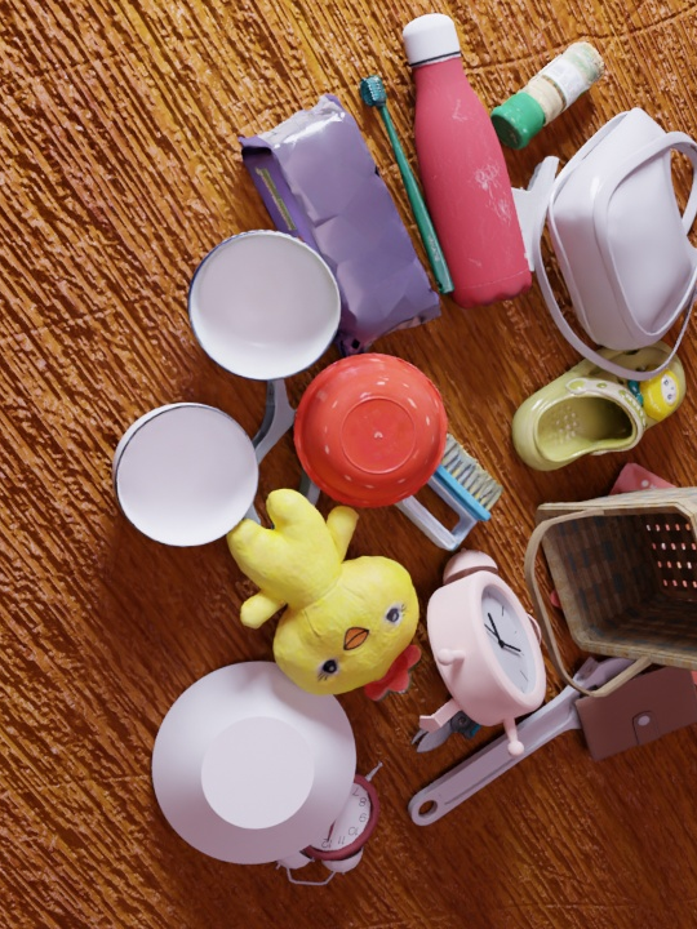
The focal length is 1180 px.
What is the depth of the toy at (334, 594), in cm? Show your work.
Edges: (300, 494), (302, 689)
True size across the line of sight ~ 16.5 cm
Size in the image = sqrt((302 - 300)**2 + (689 - 494)**2) = 195 px
Depth = focal length * true size / size in the image = 1180 * 16.5 / 195 = 99.8 cm
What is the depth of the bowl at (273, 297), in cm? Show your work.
Edges: (187, 305), (341, 305)
True size across the line of sight ~ 12.2 cm
Size in the image = 341 - 187 = 154 px
Depth = focal length * true size / size in the image = 1180 * 12.2 / 154 = 93.5 cm
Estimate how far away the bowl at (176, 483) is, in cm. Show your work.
Edges: (112, 474), (258, 474)
True size across the line of sight ~ 11.7 cm
Size in the image = 258 - 112 = 146 px
Depth = focal length * true size / size in the image = 1180 * 11.7 / 146 = 94.6 cm
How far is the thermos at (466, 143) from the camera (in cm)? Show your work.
Edges: (423, 14), (496, 302)
True size across the line of sight ~ 25.0 cm
Size in the image = sqrt((496 - 423)**2 + (302 - 14)**2) = 297 px
Depth = focal length * true size / size in the image = 1180 * 25.0 / 297 = 99.3 cm
